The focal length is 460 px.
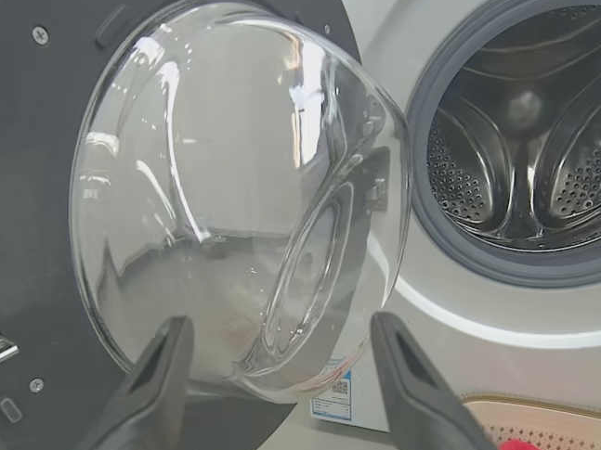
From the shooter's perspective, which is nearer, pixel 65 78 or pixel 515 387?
pixel 65 78

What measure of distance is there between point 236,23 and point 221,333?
0.180 metres

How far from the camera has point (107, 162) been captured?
0.735 feet

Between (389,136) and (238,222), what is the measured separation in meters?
0.154

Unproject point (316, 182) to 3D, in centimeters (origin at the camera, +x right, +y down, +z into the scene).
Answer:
(1.0, -2.7, 30.4)

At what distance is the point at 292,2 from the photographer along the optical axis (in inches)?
13.03

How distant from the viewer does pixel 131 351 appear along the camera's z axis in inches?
9.86

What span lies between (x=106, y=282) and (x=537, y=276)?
19.29 inches

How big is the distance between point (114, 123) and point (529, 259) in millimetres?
496

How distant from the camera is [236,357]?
25.5cm

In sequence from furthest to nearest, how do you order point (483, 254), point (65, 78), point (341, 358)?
point (483, 254) → point (341, 358) → point (65, 78)

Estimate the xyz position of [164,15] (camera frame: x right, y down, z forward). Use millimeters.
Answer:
(-73, -112, 245)

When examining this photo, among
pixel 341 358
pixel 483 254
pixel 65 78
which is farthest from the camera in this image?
pixel 483 254

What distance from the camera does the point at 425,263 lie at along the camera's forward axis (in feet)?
1.906

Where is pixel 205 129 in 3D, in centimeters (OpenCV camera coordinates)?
(-5.2, -5.2, 25.2)

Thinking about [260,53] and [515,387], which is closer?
[260,53]

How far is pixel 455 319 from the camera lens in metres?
0.584

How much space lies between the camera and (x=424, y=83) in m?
0.501

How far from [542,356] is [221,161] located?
0.491m

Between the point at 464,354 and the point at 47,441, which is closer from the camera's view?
the point at 47,441

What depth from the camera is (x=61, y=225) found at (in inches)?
8.47

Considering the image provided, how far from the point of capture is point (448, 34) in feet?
1.578

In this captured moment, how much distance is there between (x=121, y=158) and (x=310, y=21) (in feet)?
0.669
